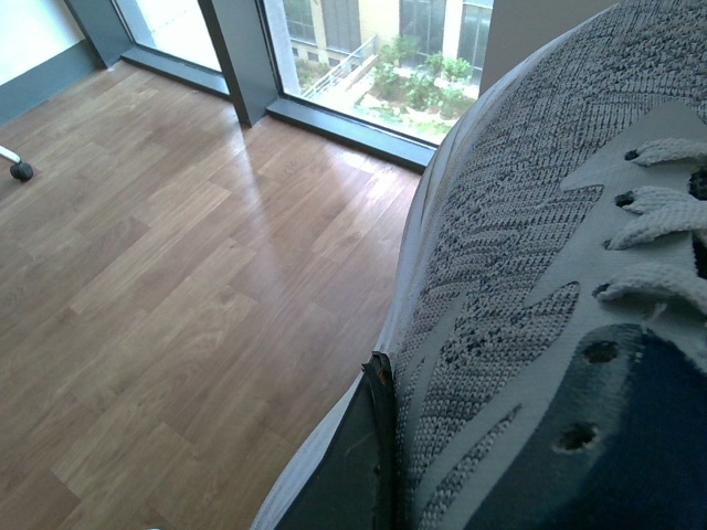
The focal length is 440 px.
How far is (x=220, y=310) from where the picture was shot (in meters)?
1.040

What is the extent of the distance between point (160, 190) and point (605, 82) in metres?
1.392

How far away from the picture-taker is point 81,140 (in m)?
1.526

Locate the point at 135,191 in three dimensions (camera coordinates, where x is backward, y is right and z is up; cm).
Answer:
(-133.5, -66.3, 24.3)

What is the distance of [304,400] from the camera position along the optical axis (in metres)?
0.887

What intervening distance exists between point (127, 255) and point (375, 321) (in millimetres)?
690

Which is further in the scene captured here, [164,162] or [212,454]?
[164,162]

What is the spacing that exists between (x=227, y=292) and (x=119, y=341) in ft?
0.861

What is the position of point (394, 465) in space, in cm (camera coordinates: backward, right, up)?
(-7.2, 0.7, -3.2)

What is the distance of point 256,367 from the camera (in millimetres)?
940

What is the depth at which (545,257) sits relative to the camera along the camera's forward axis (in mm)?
84

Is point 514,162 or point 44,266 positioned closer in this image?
point 514,162

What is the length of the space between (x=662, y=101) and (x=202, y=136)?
1.582 m

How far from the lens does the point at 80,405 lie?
91.4 cm

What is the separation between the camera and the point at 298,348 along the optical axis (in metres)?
0.962

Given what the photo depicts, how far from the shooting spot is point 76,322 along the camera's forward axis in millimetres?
1043

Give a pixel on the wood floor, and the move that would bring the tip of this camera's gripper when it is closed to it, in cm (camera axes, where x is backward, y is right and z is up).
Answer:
[166,276], offset (-101.2, -48.2, 0.8)

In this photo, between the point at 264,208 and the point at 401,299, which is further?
the point at 264,208
